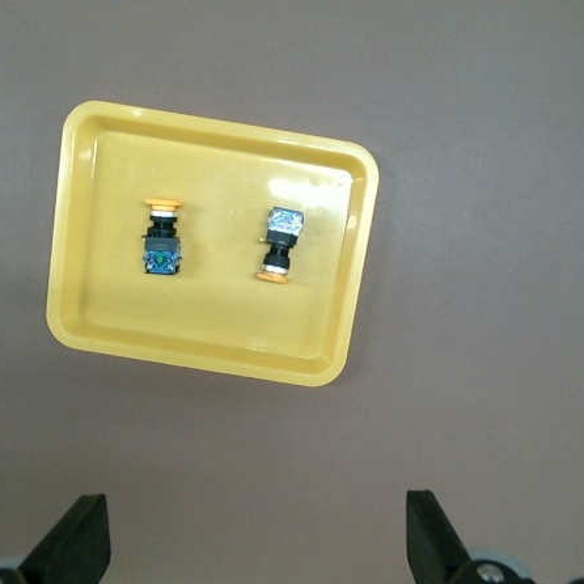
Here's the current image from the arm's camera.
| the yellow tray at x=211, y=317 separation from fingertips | 42.5 centimetres. |
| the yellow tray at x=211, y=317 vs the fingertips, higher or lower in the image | Higher. |
